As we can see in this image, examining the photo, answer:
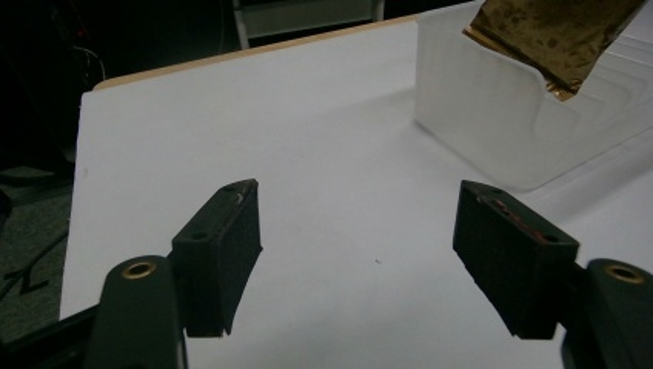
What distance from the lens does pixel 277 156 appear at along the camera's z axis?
29.2cm

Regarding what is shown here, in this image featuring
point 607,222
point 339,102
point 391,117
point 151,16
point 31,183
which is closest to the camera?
point 607,222

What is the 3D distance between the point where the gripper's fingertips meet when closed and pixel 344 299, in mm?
100

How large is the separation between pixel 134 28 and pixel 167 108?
1.452 meters

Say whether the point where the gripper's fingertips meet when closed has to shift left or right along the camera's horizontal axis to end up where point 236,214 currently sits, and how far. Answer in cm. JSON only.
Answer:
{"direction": "left", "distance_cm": 3.2}

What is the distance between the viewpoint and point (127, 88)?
39.2cm

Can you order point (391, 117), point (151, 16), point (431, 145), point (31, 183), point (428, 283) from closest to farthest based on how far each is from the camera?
1. point (428, 283)
2. point (431, 145)
3. point (391, 117)
4. point (31, 183)
5. point (151, 16)

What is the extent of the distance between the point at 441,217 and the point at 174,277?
0.203 meters

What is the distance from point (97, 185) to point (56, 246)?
40.17 inches

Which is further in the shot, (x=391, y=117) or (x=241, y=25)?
(x=241, y=25)

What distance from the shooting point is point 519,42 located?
8.67 inches

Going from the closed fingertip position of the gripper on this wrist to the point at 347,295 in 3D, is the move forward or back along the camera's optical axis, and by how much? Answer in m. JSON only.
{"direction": "forward", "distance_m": 0.082}

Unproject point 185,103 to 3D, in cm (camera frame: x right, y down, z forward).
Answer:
(-15.3, -8.8, 36.1)

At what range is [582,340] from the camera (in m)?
0.061

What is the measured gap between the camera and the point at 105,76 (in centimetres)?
154.4

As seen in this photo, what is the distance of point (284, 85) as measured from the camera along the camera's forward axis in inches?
15.26

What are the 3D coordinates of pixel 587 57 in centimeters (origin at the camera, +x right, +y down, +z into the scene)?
(16.0, -7.8, 20.4)

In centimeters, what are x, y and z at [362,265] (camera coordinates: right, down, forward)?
(2.3, 5.1, 21.0)

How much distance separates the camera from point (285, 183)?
26.6 cm

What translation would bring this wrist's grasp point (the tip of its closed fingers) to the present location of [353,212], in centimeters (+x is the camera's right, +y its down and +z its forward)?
(1.0, 1.3, 12.9)

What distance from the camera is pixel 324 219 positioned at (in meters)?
0.239

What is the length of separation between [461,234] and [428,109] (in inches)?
8.49

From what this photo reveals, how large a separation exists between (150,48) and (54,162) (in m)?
0.663

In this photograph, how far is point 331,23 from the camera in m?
1.831

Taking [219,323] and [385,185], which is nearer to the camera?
[219,323]

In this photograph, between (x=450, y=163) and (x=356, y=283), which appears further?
(x=450, y=163)

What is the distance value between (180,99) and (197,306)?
34.8 centimetres
